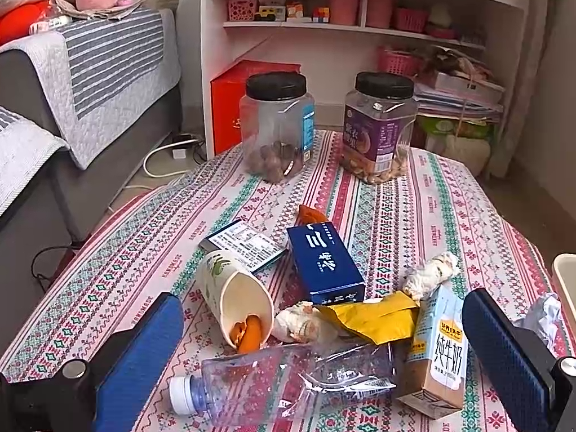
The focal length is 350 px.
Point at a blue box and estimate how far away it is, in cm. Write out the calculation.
Pixel: (325, 263)
Edges: (296, 272), (351, 257)
Size in the image = sqrt((351 - 296)**2 + (272 - 257)**2) = 57 px
True size ~ 5.9 cm
Depth = focal length * true size / size in the image = 350 * 5.9 / 57 = 36.2 cm
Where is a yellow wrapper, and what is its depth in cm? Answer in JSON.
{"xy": [376, 317], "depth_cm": 28.2}
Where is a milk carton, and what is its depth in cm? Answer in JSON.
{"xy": [438, 351], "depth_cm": 25.8}
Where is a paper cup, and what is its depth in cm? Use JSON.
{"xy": [238, 297], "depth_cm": 28.3}
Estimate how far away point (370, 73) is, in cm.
53.6
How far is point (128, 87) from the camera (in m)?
0.83
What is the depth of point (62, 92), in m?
0.56
